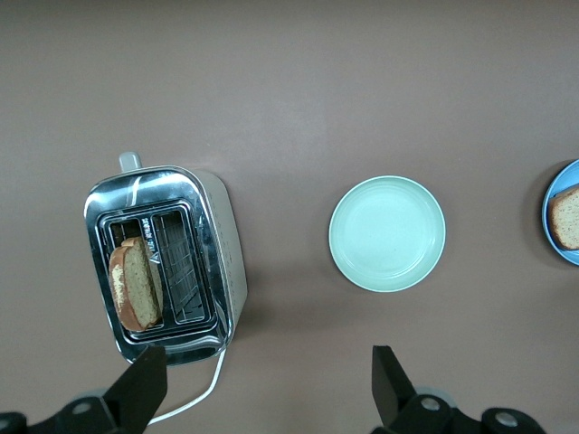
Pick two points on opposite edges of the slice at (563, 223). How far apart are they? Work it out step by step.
True size ≈ 10.0 cm
Edges: (563, 191), (563, 249)
Size in the image = 249 - 191 = 58 px
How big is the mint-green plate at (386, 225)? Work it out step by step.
True size ≈ 19.8 cm
Edges: (387, 176), (387, 291)
Size in the image = 291 - 176 = 115 px
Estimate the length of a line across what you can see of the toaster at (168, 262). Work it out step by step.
True size ≈ 24.6 cm
Edges: (148, 167), (190, 362)
Size in the image = sqrt((190 - 148)^2 + (362 - 167)^2) = 199 px
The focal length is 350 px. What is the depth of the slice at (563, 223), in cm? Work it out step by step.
Depth = focal length * true size / size in the image = 350 * 10.0 / 58 = 60.3 cm
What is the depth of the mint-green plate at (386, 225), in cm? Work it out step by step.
Depth = focal length * true size / size in the image = 350 * 19.8 / 115 = 60.3 cm
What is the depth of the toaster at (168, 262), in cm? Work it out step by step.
Depth = focal length * true size / size in the image = 350 * 24.6 / 199 = 43.3 cm
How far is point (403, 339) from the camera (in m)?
0.633
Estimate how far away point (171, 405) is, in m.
0.636
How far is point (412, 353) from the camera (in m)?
0.636
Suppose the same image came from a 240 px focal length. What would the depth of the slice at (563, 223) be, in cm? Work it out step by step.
Depth = focal length * true size / size in the image = 240 * 10.0 / 58 = 41.4 cm
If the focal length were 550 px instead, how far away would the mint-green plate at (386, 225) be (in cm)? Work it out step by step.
Depth = focal length * true size / size in the image = 550 * 19.8 / 115 = 94.7 cm
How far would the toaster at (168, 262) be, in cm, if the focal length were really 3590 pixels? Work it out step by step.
Depth = focal length * true size / size in the image = 3590 * 24.6 / 199 = 443.8 cm
